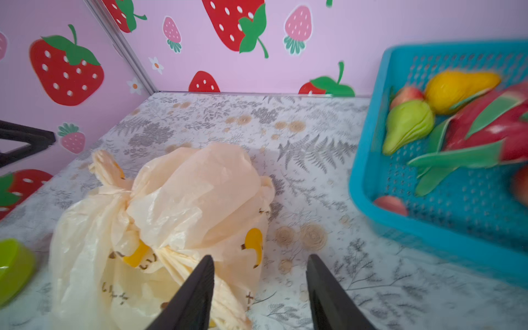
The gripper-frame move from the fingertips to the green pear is 24 cm to the right, 0 cm up and 22 cm forward.
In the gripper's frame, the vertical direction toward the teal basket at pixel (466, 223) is down.
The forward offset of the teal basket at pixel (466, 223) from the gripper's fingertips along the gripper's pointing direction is 11 cm.
